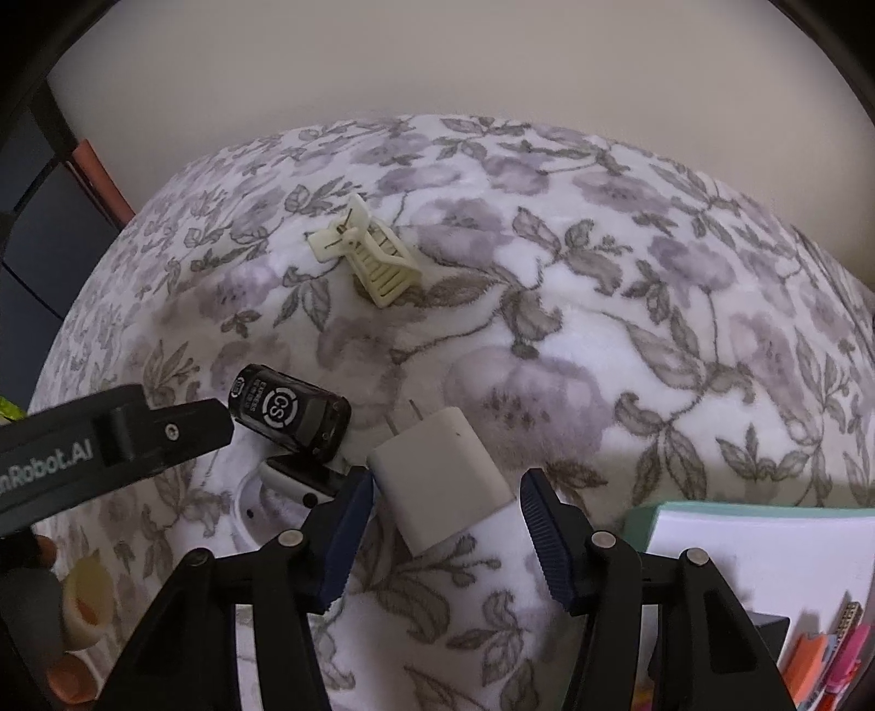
Input: Find the true width of the white charger cube.
Output: Something like 3.8 centimeters.
Input: distance camera the white charger cube
Output: 10.9 centimeters, roughly.
